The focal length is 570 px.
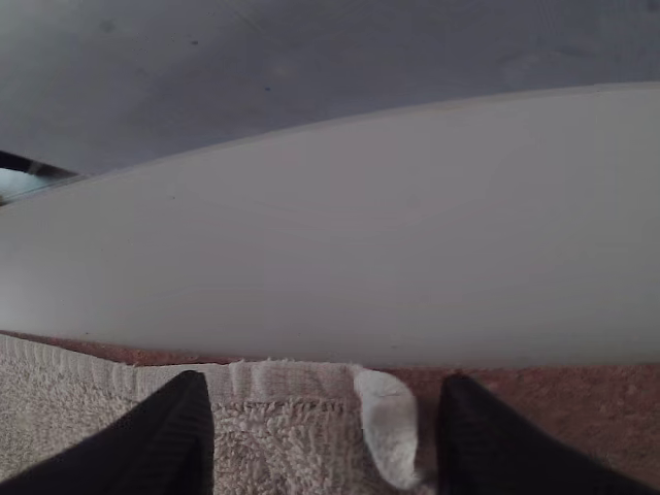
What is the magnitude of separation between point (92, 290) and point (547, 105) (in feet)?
0.484

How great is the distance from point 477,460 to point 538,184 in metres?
0.062

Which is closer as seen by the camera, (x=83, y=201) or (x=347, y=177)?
(x=347, y=177)

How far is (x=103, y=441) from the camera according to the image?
6.1 centimetres

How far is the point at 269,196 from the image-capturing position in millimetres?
143

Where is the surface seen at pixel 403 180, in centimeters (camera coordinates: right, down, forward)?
(1.5, -1.8, 12.6)

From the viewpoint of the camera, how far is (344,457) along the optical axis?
10.7cm

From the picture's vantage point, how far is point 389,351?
0.395ft

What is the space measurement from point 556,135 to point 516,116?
0.40 inches

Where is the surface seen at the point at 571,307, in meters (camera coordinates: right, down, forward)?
(0.046, 0.009, 0.104)

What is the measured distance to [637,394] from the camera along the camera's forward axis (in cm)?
8.9

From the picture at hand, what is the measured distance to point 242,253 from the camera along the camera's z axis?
0.472 ft

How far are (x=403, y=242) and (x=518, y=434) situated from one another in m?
0.064

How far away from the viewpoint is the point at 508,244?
11.2 cm

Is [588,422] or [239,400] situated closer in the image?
[588,422]

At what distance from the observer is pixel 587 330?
101 millimetres

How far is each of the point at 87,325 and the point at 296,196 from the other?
0.291 ft

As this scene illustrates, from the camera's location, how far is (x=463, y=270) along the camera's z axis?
4.56 inches

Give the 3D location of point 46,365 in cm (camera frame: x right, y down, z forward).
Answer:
(-9.9, 3.6, 16.7)

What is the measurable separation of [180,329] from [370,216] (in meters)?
0.062

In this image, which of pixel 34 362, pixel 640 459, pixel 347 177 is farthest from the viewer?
pixel 34 362

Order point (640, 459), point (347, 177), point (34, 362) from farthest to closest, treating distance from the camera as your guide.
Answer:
point (34, 362), point (347, 177), point (640, 459)

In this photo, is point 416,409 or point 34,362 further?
point 34,362
